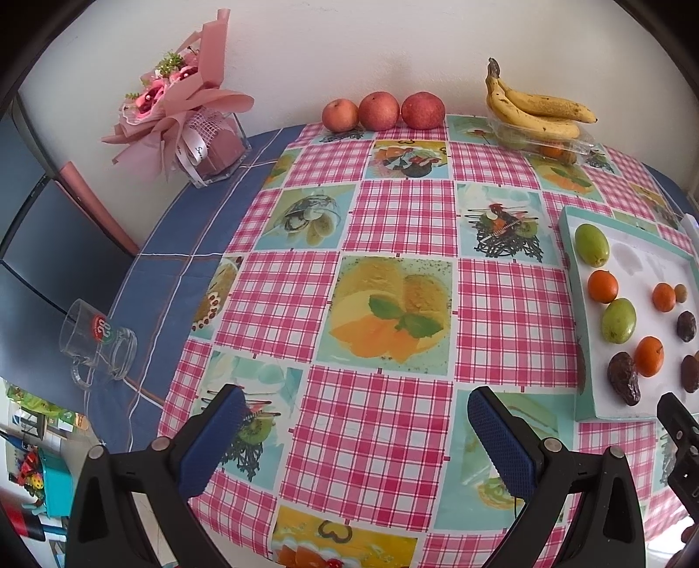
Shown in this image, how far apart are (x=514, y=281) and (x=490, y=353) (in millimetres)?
79

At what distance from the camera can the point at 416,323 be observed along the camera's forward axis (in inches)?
8.92

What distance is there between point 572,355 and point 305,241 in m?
0.30

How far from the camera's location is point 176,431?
0.22 metres

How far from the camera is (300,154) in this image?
399 mm

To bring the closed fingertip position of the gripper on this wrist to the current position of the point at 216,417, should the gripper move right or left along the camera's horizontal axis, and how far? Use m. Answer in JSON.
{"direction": "left", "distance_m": 0.047}

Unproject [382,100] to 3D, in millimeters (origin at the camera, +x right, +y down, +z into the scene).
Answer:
(48, -348, 351)

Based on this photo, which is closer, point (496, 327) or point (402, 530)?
point (402, 530)

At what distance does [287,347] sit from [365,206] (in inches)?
7.40

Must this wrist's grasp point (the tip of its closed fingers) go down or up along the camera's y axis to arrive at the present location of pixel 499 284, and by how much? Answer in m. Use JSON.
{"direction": "up", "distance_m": 0.056}

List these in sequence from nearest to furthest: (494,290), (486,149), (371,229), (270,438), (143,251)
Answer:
(270,438) < (494,290) < (371,229) < (486,149) < (143,251)

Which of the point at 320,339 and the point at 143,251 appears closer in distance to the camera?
the point at 320,339

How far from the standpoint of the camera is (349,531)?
153 millimetres

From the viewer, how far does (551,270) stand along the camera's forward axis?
0.22 meters

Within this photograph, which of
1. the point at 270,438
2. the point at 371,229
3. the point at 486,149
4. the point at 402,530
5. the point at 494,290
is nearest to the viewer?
the point at 402,530

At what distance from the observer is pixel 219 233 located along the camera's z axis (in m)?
0.35

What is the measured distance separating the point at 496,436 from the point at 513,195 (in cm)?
30.3

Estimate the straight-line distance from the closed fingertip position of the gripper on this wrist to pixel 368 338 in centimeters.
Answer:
10.0

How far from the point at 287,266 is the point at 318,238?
0.05 meters

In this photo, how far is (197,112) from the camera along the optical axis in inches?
11.61

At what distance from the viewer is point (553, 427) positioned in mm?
156

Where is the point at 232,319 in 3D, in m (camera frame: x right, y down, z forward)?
(-0.133, 0.013, 0.272)

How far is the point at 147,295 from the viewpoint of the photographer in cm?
33.7

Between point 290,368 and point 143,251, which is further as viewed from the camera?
point 143,251

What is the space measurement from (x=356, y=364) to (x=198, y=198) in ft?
1.50

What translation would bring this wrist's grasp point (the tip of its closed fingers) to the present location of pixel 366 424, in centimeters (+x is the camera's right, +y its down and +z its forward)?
(1.0, 5.6, 6.5)

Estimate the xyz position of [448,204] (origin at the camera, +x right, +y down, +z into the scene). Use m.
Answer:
(0.111, -0.121, 0.284)
